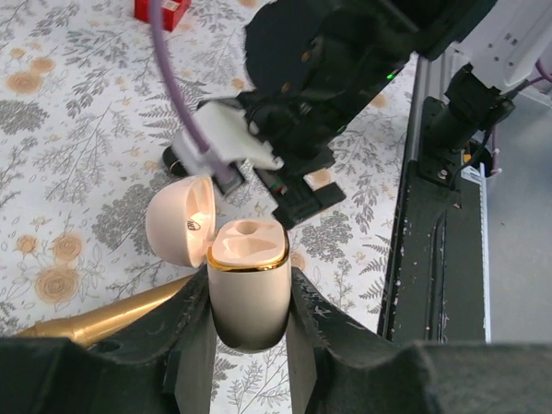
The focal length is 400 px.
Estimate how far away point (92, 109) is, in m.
0.513
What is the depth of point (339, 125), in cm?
31.3
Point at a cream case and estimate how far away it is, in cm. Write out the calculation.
Position in the image: (242, 251)
Endpoints: (175, 183), (285, 327)
Span in pixels = √((285 - 175)² + (327 - 183)²) = 181 px
Actual span ≈ 4.9 cm
Distance = focal length · actual span / span in pixels = 400 · 4.9 / 181 = 10.8 cm
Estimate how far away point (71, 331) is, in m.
0.335
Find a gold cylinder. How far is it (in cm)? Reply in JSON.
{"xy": [90, 326], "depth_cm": 34.4}
